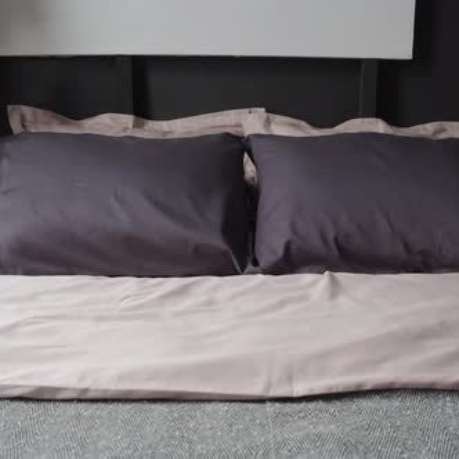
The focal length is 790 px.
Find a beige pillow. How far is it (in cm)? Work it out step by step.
Location: (129, 122)
Opposite edges: (10, 122), (261, 111)
Apparent size = sqrt((261 - 10)**2 + (122 - 111)**2) = 251 px
Real size ~ 76.7 cm
Distance = focal length * real size / apparent size = 790 * 76.7 / 251 = 241.4 cm
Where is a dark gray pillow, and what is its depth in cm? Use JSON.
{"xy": [379, 206], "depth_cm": 196.2}
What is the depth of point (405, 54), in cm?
242.6
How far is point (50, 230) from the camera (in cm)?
188.5
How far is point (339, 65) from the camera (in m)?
2.492
